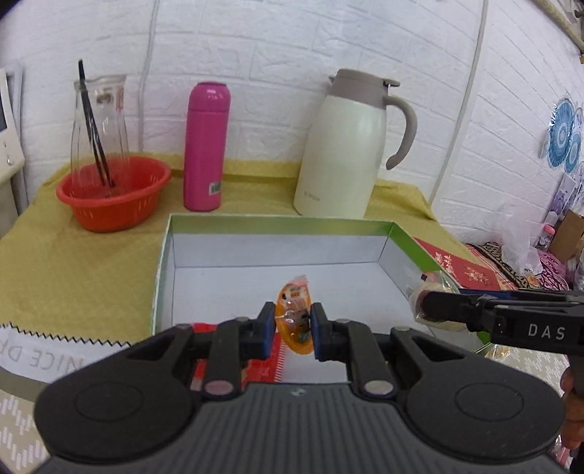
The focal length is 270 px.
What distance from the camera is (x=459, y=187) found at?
65.3cm

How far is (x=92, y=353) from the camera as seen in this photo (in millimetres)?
168

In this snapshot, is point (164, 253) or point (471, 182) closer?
point (164, 253)

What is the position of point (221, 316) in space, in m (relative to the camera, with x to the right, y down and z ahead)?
(-0.077, 0.072, 0.249)

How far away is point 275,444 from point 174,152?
1.609ft

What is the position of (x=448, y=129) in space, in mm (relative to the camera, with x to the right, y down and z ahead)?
(354, -270, 544)

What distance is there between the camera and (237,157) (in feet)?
1.54

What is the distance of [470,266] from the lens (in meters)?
0.44

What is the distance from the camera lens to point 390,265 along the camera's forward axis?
0.36m

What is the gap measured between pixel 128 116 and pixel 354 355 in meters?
0.50

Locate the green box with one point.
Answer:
(164, 264)

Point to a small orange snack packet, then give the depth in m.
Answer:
(294, 314), 0.137 m

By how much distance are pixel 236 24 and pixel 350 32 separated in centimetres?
20.4

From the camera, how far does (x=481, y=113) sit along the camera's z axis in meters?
0.53

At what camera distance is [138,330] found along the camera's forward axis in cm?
20.6

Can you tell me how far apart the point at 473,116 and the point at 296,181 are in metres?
0.49

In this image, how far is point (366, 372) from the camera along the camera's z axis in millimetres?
66

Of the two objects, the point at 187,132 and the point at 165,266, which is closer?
the point at 165,266

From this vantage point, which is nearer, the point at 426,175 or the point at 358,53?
the point at 358,53
